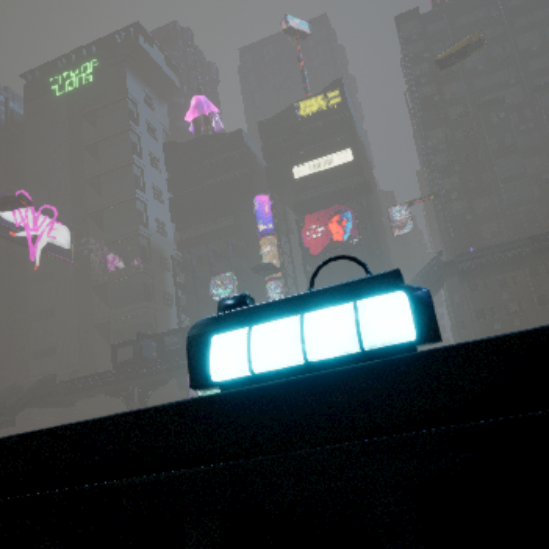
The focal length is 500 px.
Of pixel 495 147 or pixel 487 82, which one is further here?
pixel 487 82

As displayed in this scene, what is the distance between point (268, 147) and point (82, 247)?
33873 millimetres

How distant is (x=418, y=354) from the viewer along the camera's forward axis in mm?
2282

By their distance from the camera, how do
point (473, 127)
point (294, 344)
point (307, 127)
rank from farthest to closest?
point (307, 127) > point (473, 127) > point (294, 344)

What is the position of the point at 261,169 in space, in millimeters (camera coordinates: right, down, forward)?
(-1611, -14497, 72324)

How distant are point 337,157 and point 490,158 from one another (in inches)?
688

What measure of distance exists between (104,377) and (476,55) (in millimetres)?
55920

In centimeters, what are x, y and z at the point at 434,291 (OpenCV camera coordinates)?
(1531, 177, 4711)

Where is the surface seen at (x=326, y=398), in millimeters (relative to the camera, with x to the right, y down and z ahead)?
(254, 608, 2385)

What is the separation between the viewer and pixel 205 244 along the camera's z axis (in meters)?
67.3

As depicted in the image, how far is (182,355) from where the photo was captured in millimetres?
51104

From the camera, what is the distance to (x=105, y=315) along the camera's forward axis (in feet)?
244

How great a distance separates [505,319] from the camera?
166 ft

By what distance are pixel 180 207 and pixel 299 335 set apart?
2678 inches

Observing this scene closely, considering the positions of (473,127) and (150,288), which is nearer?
(473,127)

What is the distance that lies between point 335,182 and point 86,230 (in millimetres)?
40539

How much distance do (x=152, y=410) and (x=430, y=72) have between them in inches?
2542

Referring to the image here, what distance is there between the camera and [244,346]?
2573 millimetres

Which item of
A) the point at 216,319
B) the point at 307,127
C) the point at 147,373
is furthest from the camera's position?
the point at 307,127

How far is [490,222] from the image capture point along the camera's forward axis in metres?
53.9

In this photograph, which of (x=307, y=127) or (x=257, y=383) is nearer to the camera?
(x=257, y=383)

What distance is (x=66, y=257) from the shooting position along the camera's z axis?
77911 millimetres

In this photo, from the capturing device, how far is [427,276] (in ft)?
146
